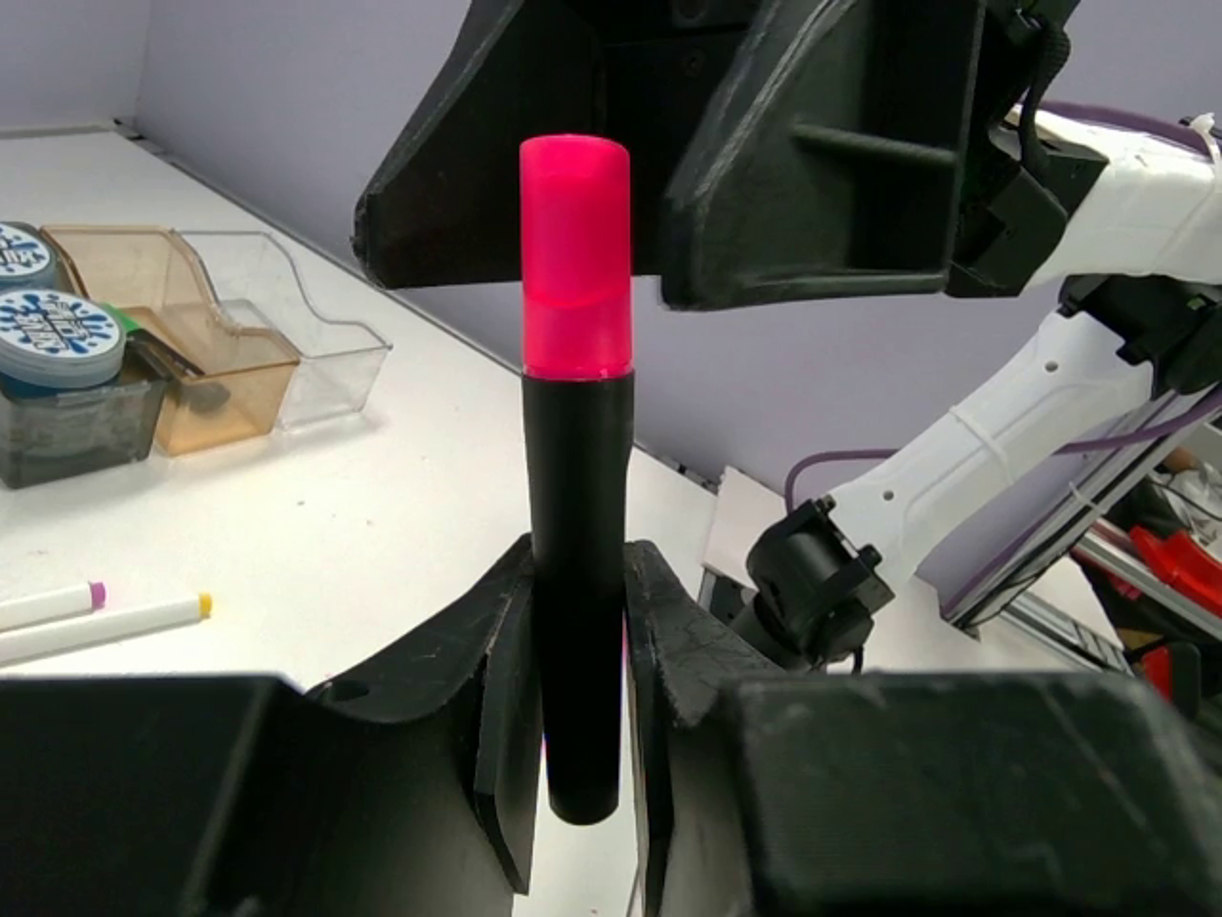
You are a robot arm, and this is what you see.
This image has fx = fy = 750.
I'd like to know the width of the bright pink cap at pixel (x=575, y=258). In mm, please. Close to 15 mm.
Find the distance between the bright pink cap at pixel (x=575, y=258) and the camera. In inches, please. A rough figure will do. Close to 4 in.
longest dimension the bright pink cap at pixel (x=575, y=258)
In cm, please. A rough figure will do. About 3 cm, I think.
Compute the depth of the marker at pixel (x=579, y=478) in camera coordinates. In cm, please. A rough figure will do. Looks like 11 cm.
